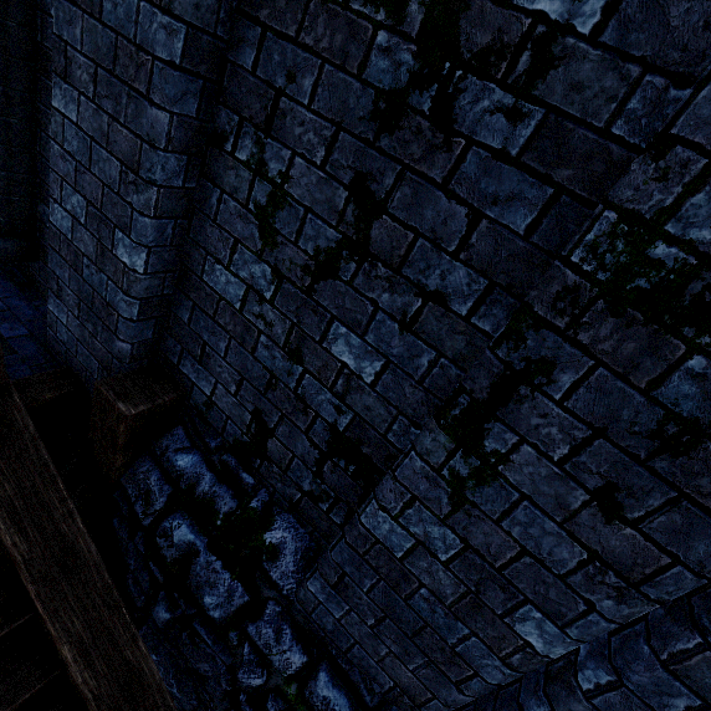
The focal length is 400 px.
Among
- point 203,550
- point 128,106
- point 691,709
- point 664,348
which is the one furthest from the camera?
point 203,550

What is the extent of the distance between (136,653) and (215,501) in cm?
104

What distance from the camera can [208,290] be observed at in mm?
2534

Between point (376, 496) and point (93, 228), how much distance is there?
2383 millimetres

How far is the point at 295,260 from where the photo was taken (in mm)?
2121

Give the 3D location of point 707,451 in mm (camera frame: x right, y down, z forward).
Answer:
(1025, 283, 1183)

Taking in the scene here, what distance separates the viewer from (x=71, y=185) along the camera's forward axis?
2.51m

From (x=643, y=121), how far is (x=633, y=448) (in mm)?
1028

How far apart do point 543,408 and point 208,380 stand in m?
2.19

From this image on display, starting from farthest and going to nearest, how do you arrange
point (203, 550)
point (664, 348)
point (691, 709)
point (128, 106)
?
point (203, 550) > point (128, 106) > point (691, 709) > point (664, 348)

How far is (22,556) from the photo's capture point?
223cm

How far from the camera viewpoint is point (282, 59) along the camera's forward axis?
1862 mm

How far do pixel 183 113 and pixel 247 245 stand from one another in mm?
699

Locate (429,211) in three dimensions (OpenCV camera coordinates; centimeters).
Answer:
(31, -60, 170)

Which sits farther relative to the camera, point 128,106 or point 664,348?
point 128,106

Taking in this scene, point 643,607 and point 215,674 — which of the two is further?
point 215,674

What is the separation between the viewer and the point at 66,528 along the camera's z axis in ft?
7.95

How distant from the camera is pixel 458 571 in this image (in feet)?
5.73

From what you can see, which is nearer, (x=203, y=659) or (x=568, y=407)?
(x=568, y=407)

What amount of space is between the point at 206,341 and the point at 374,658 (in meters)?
2.17

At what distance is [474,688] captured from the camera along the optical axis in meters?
1.87

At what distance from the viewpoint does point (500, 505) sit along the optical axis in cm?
156

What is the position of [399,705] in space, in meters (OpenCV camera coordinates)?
(0.24, 1.97, 2.19)
